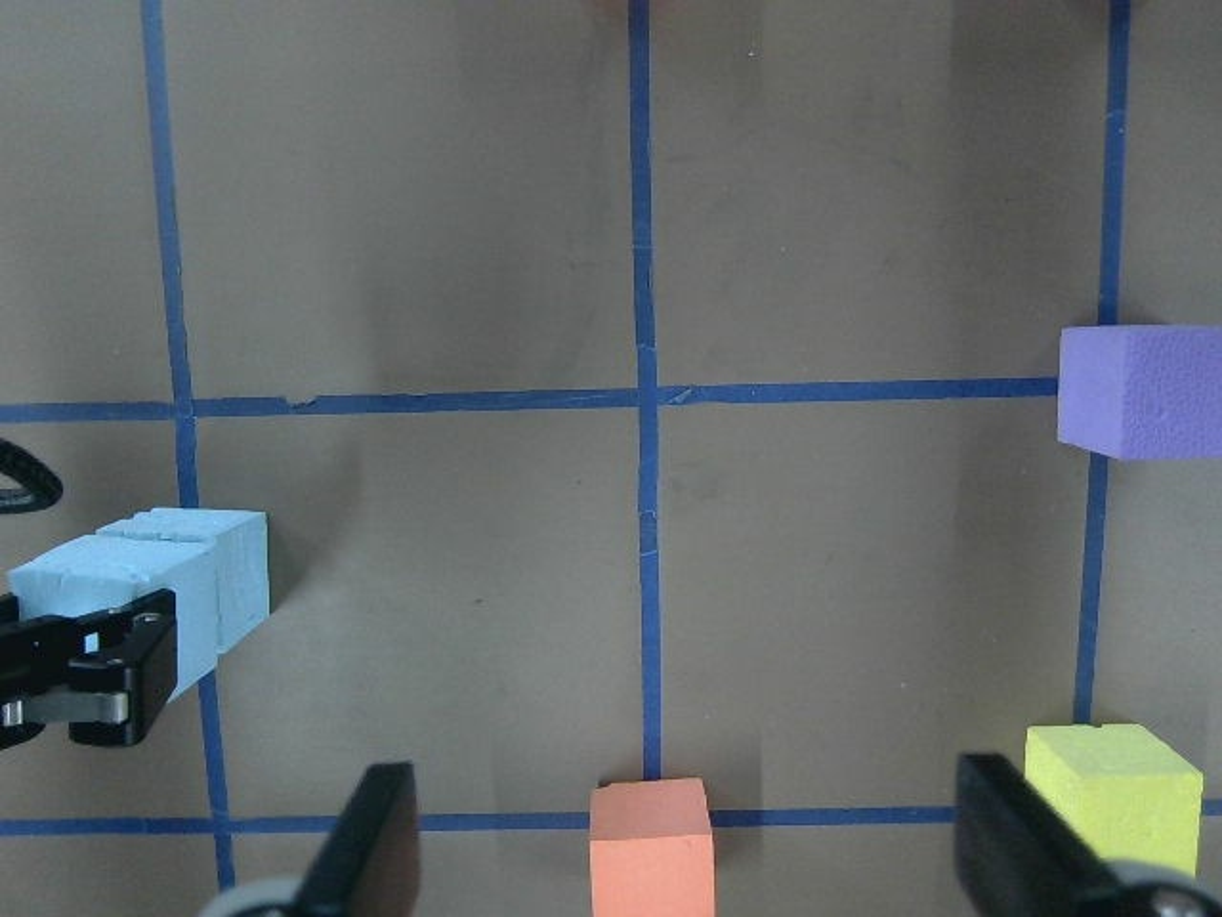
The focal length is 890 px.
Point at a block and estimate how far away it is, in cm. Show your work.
Position in the image: (652, 835)
Edge pixels: (590, 851), (710, 846)
Span in the image = sqrt((710 - 590)^2 + (851 - 846)^2) = 120 px
True span: about 6.0 cm
Depth = focal length * true span / span in the image = 890 * 6.0 / 120 = 44.5 cm
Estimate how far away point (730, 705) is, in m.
0.489
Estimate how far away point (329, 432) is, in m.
0.471
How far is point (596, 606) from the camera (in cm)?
48.2
